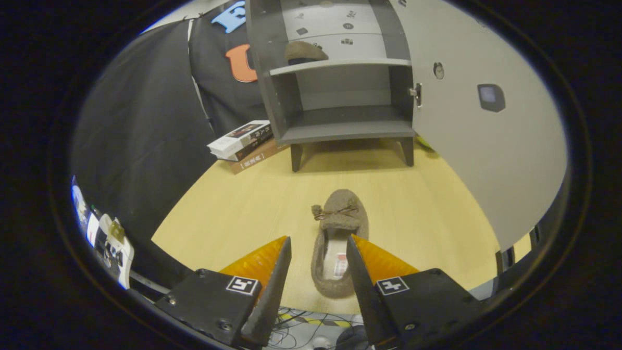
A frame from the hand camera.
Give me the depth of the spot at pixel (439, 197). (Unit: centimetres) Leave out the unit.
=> 32.0
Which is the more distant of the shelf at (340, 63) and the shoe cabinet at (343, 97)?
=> shoe cabinet
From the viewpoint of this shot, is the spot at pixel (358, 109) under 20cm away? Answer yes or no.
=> No
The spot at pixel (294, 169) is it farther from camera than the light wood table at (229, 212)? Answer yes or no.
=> Yes
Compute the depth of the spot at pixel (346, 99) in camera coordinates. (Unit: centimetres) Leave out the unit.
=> 55.8
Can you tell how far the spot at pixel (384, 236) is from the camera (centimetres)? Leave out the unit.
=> 27.0
